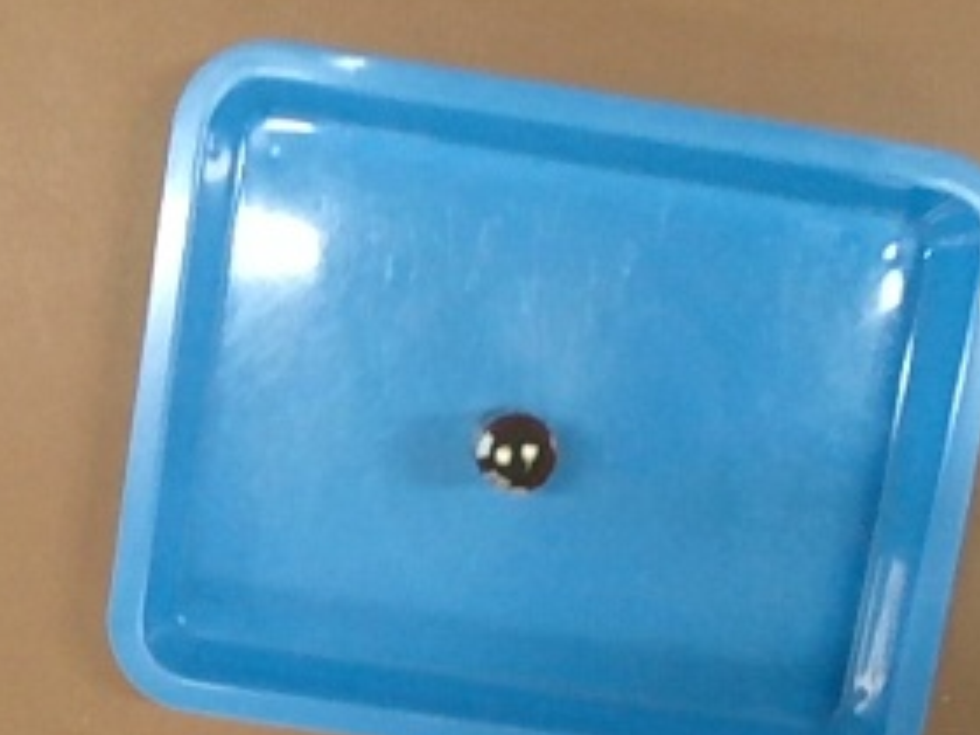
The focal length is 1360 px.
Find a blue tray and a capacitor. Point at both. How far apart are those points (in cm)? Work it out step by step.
Blue tray: at (271, 348), depth ≈ 55.6 cm
Capacitor: at (512, 453), depth ≈ 51.5 cm
Difference in the image plane ≈ 10.6 cm
Depth difference = 55.6 - 51.5 = 4.1 cm
Distance = √(difference in the image plane² + depth difference²) = √(10.6² + 4.1²) = 11.4 cm
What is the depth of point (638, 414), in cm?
56.4
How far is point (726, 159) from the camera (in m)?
0.53
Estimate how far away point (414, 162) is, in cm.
54.9
